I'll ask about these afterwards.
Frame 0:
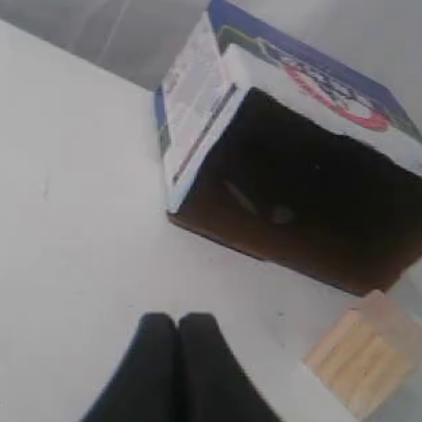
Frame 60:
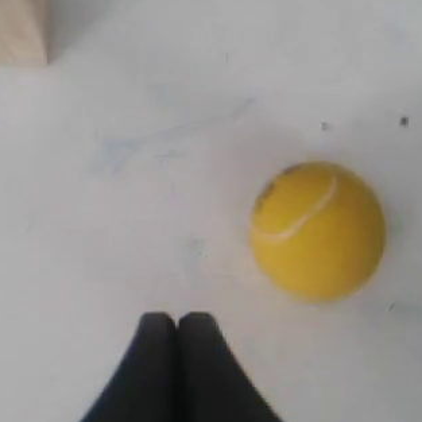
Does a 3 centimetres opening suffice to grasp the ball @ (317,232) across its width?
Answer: No
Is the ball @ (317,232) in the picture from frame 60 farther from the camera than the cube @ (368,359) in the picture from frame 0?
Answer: No
